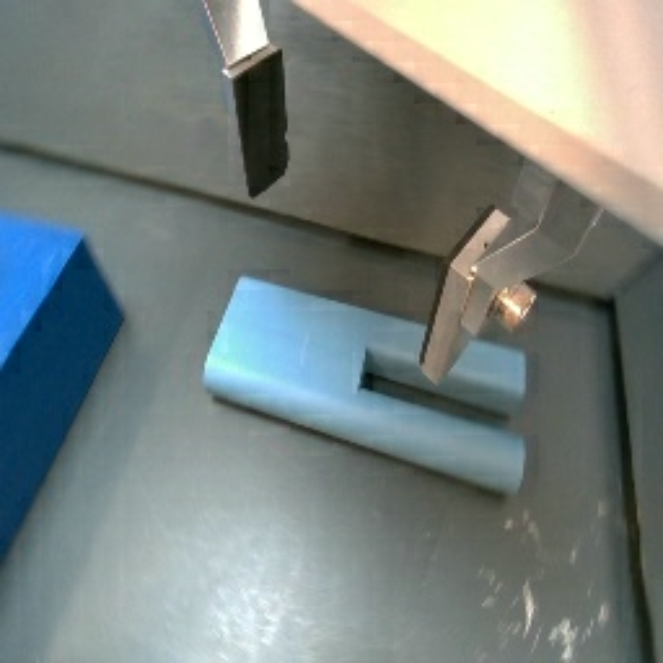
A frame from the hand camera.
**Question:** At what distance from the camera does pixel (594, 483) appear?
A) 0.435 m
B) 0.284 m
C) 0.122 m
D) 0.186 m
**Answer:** D) 0.186 m

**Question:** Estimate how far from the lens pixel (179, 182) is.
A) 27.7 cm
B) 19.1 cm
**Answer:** A) 27.7 cm

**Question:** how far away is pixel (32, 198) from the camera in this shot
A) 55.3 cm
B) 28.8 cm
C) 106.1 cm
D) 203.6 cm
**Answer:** B) 28.8 cm

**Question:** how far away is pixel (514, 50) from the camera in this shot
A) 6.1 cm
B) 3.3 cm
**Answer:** A) 6.1 cm

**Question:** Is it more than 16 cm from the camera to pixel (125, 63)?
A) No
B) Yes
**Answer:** B) Yes

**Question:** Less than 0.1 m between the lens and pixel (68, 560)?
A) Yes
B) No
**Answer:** B) No

